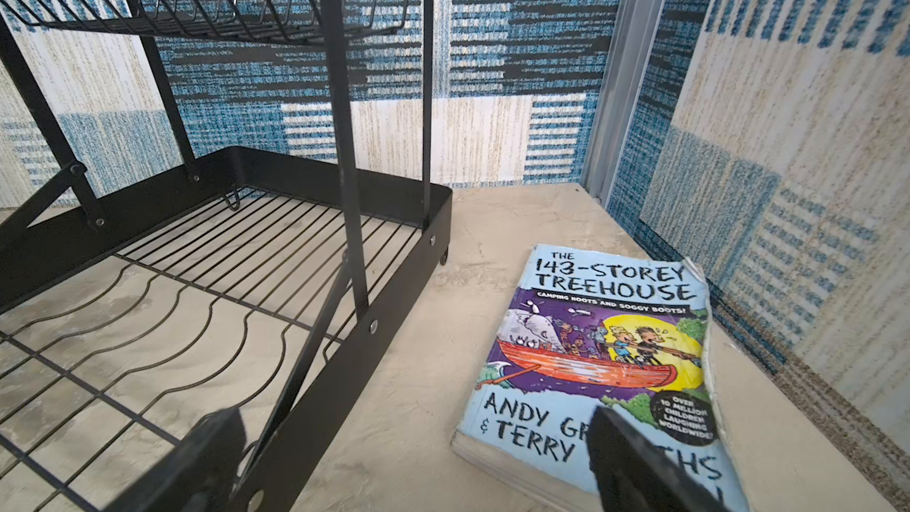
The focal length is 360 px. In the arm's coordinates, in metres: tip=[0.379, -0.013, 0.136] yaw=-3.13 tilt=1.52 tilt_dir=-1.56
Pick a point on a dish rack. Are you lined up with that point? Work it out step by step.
Dish rack: pixel (149, 345)
Where the gripper would land if it went straight down: below the image
Error right in the image ≈ -0.205 m
Error up in the image ≈ 0.138 m
Image right, in the arm's axes = (cos(yaw), sin(yaw)) = (cos(-3.13), sin(-3.13)) = (-1.000, -0.012)
Image up, in the arm's axes = (-sin(yaw), cos(yaw)) = (0.012, -1.000)
Move = error right · image right + error up · image up = -0.205 · (-1.000, -0.012) + 0.138 · (0.012, -1.000) = (0.207, -0.136) m
Goal = tip + move = (0.379, -0.013) + (0.207, -0.136) = (0.586, -0.149) m
Length of the move = √(0.207² + (-0.136)²) = 0.248 m
Lined up (within 0.02 m)? 0.248 ≥ 0.02, so no
